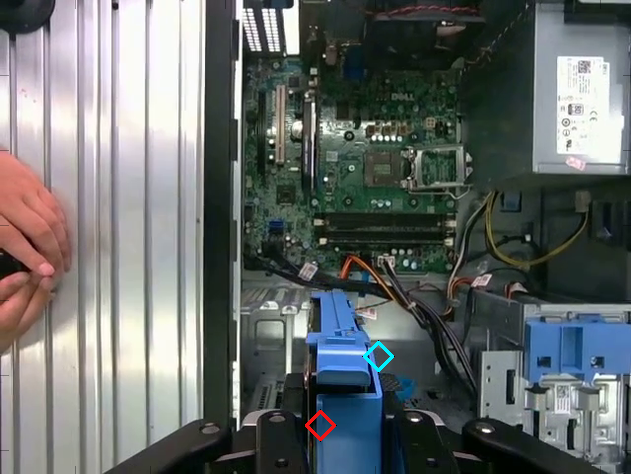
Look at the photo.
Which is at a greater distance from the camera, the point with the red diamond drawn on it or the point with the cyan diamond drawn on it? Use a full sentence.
Of the point with the red diamond drawn on it and the point with the cyan diamond drawn on it, the more distant from the viewpoint is the point with the cyan diamond drawn on it.
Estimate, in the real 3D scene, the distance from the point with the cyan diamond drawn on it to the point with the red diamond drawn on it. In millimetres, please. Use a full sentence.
As the crow flies, the point with the cyan diamond drawn on it to the point with the red diamond drawn on it is 364 mm.
